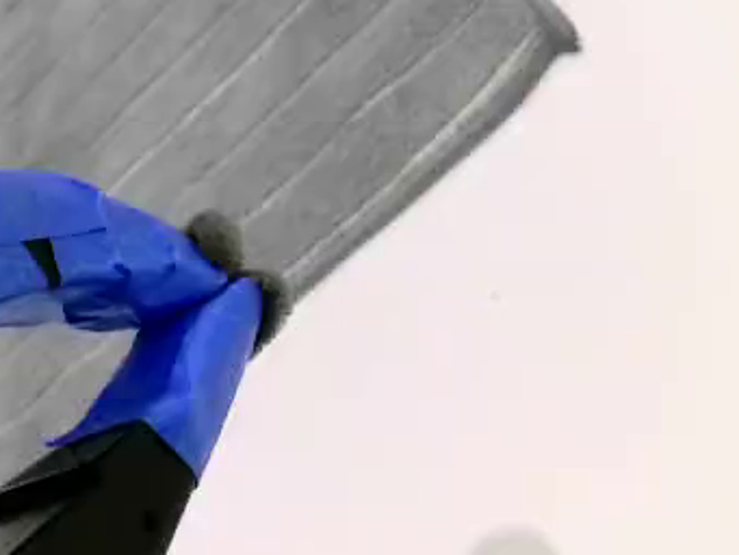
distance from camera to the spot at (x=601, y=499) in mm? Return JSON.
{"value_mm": 210}
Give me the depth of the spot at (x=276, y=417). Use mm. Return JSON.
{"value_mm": 259}
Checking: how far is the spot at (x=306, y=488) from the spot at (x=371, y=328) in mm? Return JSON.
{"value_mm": 43}
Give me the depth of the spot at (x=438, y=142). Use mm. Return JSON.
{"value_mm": 247}
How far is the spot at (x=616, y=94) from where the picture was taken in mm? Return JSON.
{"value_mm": 224}
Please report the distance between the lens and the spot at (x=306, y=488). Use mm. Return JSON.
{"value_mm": 250}
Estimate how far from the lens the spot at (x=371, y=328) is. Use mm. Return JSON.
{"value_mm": 249}
